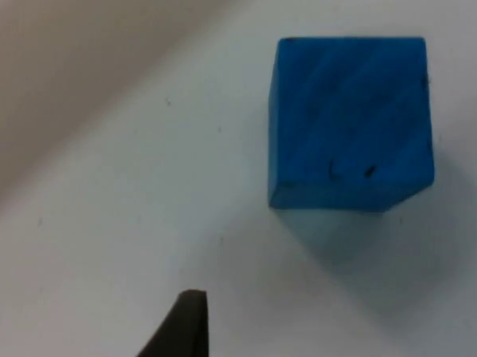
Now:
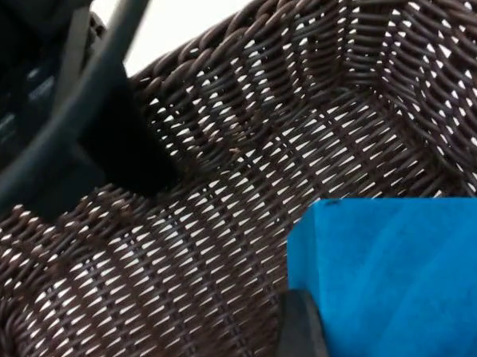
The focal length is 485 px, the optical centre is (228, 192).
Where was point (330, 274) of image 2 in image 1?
moved
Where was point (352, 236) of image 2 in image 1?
moved
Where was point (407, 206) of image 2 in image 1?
moved
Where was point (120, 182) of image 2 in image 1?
out of view
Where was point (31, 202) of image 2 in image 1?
out of view
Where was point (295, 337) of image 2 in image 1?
on the gripper
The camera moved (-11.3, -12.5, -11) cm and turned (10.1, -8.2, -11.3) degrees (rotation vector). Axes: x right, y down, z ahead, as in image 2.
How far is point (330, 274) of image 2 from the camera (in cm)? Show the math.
Match in image 1: it moved, so can't triangulate
Depth by eye ≈ 10.0 cm
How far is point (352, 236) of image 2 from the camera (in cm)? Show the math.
Match in image 1: it moved, so can't triangulate
Depth by eye ≈ 10.2 cm
